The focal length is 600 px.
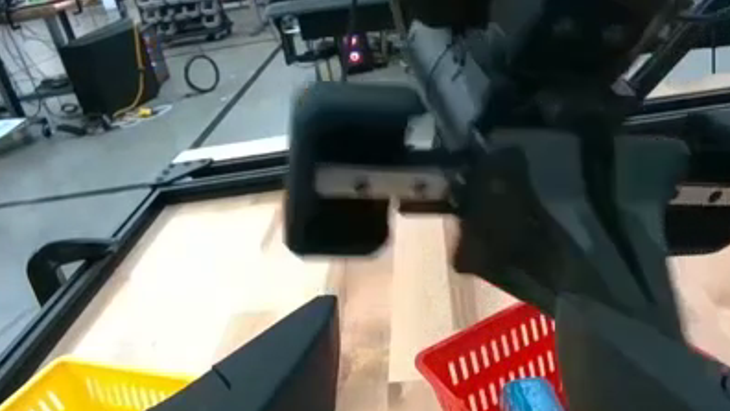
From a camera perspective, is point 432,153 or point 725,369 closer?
point 725,369

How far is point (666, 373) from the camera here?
71mm

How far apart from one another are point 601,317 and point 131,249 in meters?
0.584

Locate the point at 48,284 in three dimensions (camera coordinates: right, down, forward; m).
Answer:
(-0.288, 0.072, 0.558)

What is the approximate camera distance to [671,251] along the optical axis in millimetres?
237

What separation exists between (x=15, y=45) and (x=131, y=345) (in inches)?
169.45

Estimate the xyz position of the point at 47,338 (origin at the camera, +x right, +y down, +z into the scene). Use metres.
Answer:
(-0.248, 0.104, 0.477)

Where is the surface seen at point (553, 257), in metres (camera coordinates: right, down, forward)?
(0.056, 0.015, 0.175)

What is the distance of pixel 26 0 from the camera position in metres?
4.106

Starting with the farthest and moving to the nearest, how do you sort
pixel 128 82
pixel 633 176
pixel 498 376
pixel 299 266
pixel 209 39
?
pixel 209 39 → pixel 128 82 → pixel 299 266 → pixel 498 376 → pixel 633 176

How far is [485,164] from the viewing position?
0.602 feet

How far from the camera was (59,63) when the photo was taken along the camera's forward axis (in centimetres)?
432.7

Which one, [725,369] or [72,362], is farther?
[72,362]

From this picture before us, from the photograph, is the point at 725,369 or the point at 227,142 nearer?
the point at 725,369

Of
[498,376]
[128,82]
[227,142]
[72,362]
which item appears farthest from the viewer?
[128,82]

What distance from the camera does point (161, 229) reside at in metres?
0.637

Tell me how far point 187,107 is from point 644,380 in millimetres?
4441

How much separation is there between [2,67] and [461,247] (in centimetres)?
447.9

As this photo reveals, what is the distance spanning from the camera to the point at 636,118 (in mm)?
630

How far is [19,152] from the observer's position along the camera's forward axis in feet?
13.306

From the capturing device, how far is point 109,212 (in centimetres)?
292.2

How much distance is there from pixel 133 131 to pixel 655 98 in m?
3.832

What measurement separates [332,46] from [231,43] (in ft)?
15.376
